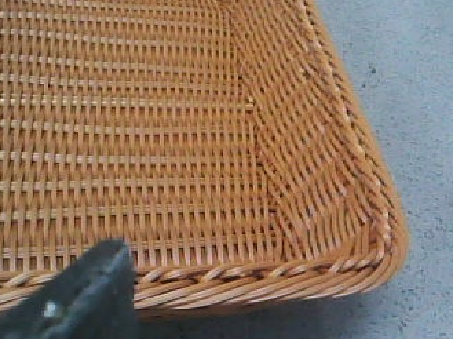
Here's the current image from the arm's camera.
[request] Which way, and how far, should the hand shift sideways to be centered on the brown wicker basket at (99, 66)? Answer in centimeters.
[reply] Left by 12.0cm
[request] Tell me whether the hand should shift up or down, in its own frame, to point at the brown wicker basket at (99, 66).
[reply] Down
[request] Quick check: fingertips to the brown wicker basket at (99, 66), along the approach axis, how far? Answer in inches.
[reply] 11.5in
